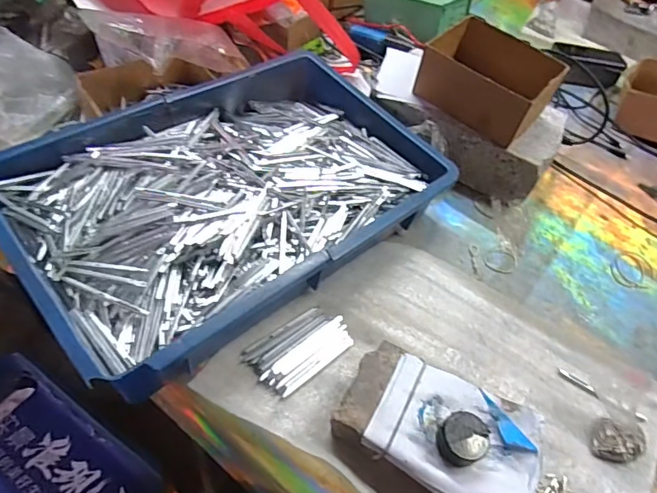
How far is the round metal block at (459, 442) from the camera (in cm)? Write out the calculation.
Edges: (463, 410), (463, 467)
Physical size ~ 4.7 cm
Apparent size = 467 - 410 = 57 px
Focal length ~ 470 px
Depth = focal length * physical size / apparent size = 470 * 4.7 / 57 = 38.8 cm
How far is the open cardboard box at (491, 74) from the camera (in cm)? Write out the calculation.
Edges: (428, 42), (542, 111)
Physical size ~ 17.2 cm
Apparent size = sqrt((542 - 428)**2 + (111 - 42)**2) = 133 px
Depth = focal length * physical size / apparent size = 470 * 17.2 / 133 = 60.8 cm
